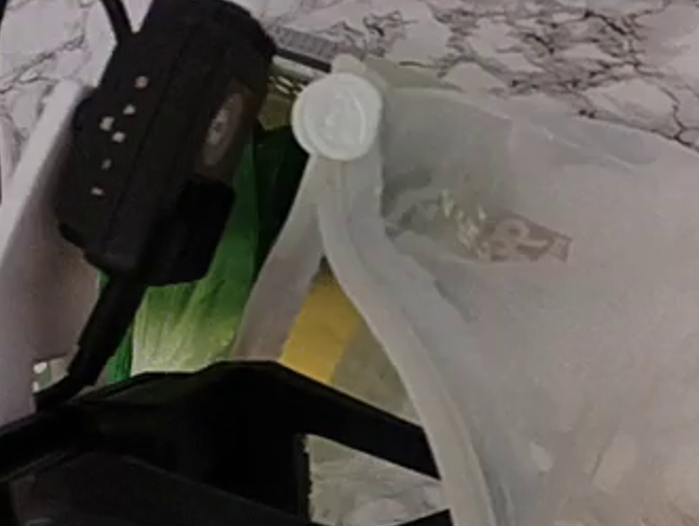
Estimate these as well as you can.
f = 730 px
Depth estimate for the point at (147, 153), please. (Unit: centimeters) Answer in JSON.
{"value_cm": 12.2}

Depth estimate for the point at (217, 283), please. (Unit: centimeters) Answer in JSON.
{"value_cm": 34.6}

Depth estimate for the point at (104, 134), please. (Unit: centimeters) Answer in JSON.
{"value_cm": 12.3}

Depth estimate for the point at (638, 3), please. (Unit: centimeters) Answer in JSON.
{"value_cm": 34.6}

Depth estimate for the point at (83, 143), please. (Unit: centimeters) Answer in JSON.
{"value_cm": 12.4}

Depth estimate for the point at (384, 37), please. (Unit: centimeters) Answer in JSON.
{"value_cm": 41.6}

